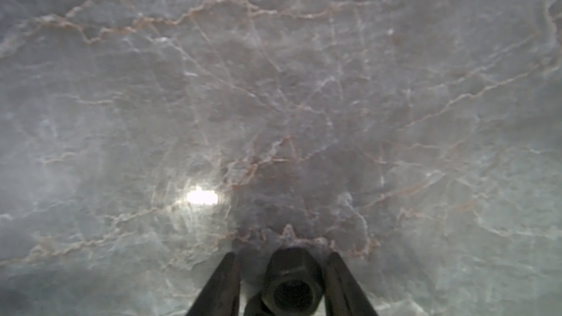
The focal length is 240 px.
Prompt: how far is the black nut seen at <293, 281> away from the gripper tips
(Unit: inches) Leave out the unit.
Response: 0.3

